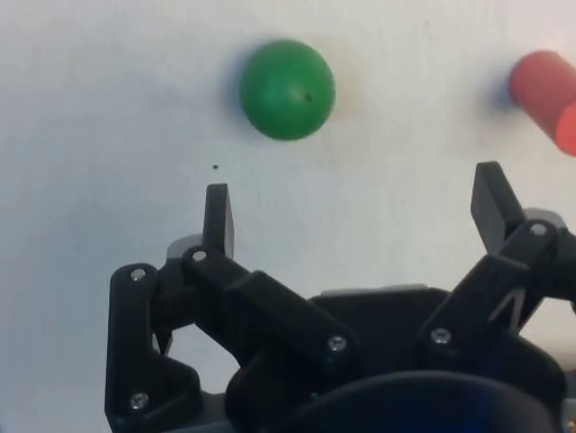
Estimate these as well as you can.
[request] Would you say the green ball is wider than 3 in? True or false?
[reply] false
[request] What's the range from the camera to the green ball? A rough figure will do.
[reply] 12 in
